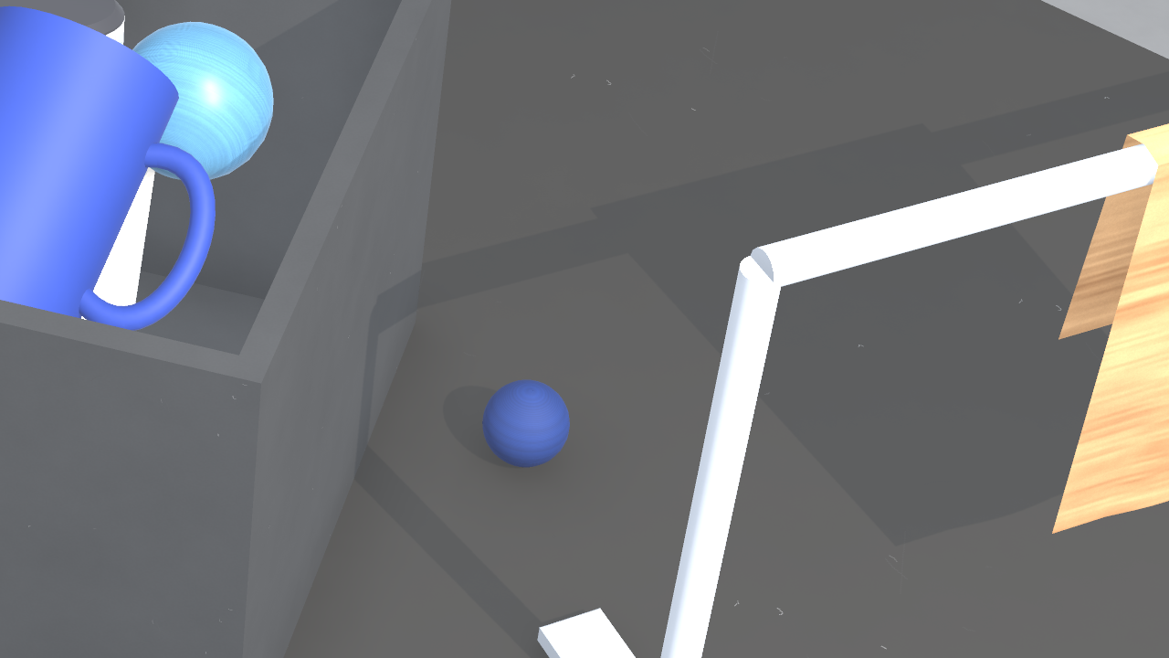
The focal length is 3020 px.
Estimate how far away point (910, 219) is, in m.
1.104
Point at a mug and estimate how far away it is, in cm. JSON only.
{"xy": [84, 166], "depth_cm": 114.8}
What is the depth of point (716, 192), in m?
1.556
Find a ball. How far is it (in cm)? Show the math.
Position in the image: (212, 94)
Opposite edges: (188, 22), (232, 170)
Apparent size = sqrt((232 - 188)**2 + (170 - 22)**2) = 154 px
Actual size ~ 6.4 cm
Distance from the camera = focal length * actual size / apparent size = 3020 * 6.4 / 154 = 125.5 cm
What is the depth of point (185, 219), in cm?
142.5
